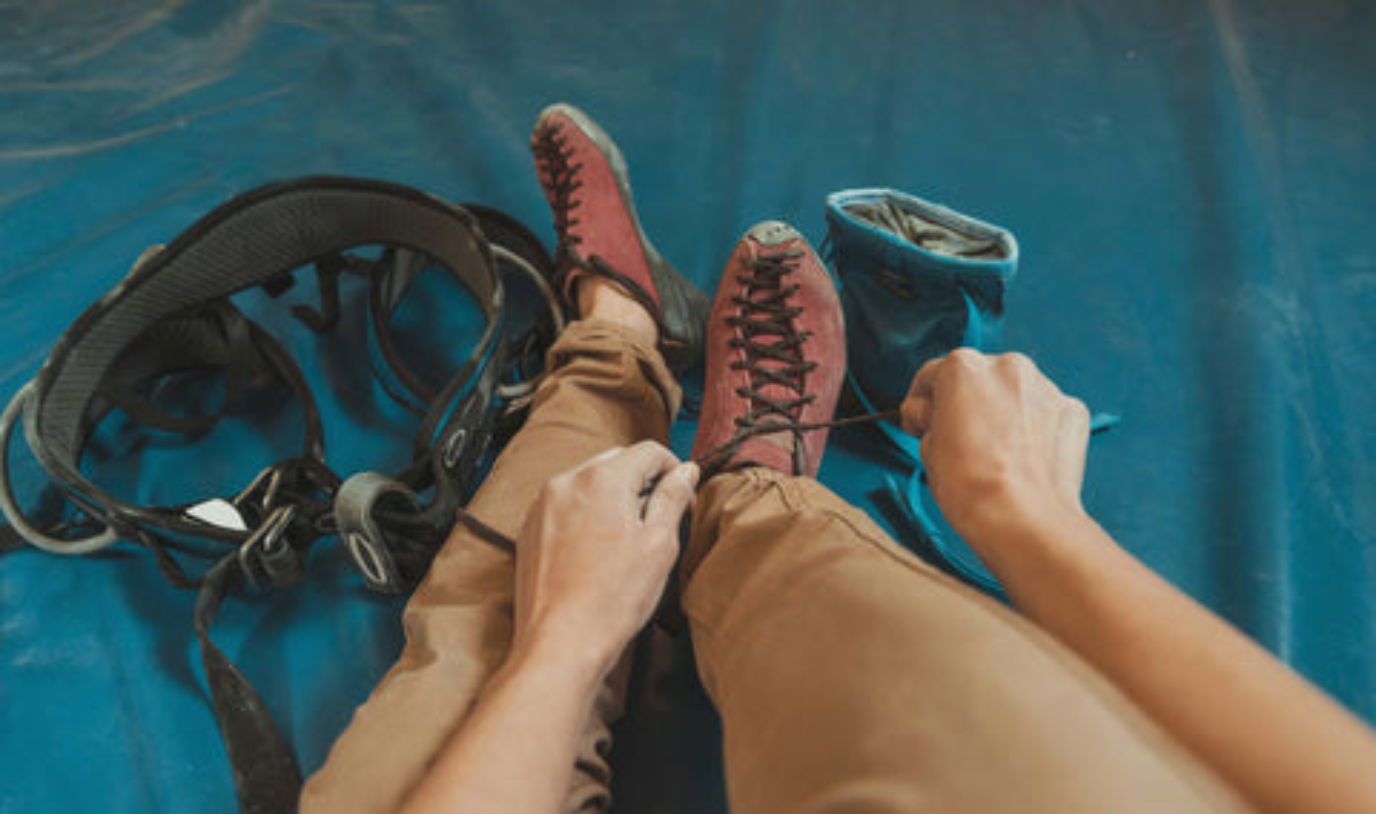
1. The red climbing shoe at (612, 230) — depth in centimeters? Number only.
62.4
